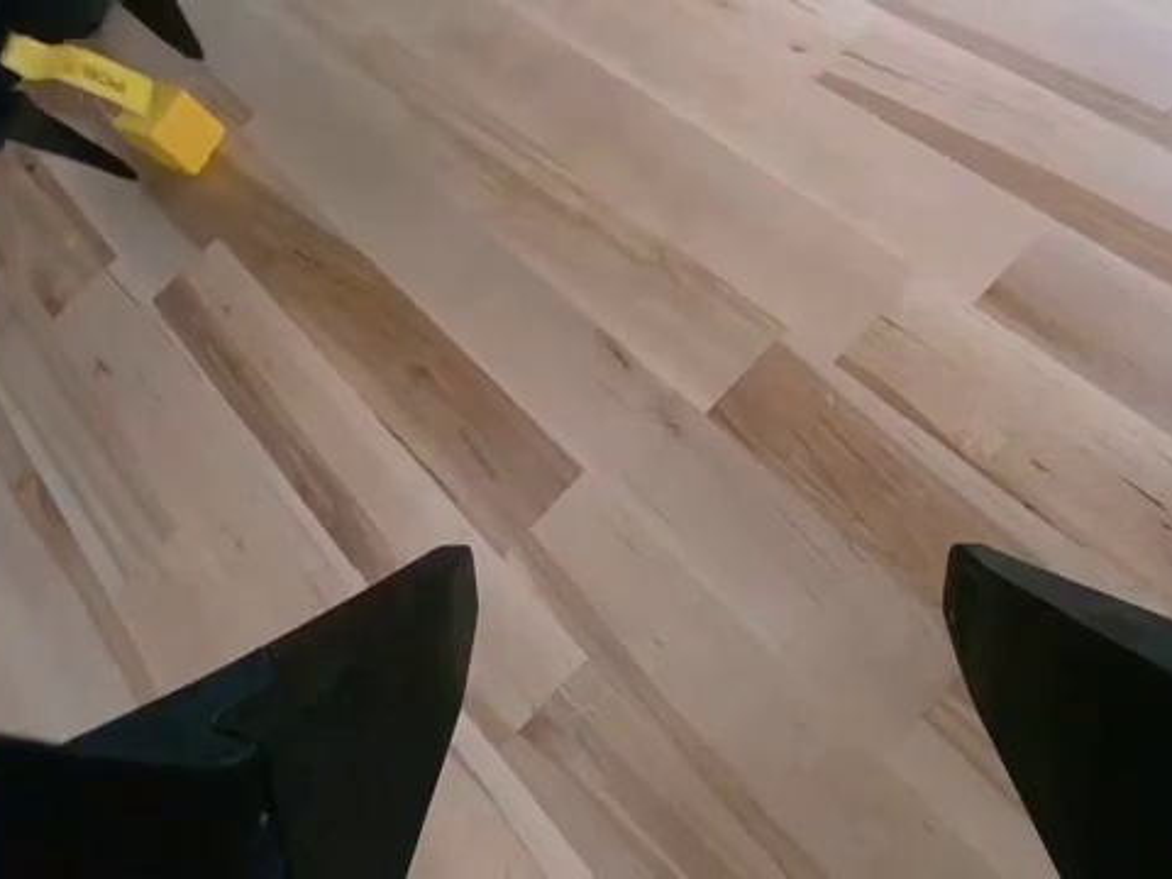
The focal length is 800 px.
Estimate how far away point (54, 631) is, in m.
0.33
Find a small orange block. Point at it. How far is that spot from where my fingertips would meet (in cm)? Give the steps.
Where the fingertips would meet: at (723, 575), depth ≈ 10.9 cm
Small orange block: at (177, 133), depth ≈ 38.7 cm
Ahead = object depth − fingertip depth = 38.7 − 10.9 = 27.8 cm
Right of the fingertips ≈ -24.2 cm
Down from the fingertips ≈ -17.0 cm
Total distance = √(ahead² + right² + down²) = √(27.8² + (-24.2)² + (-17.0)²) = 40.6 cm
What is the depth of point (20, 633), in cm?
33.1
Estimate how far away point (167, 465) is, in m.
0.34
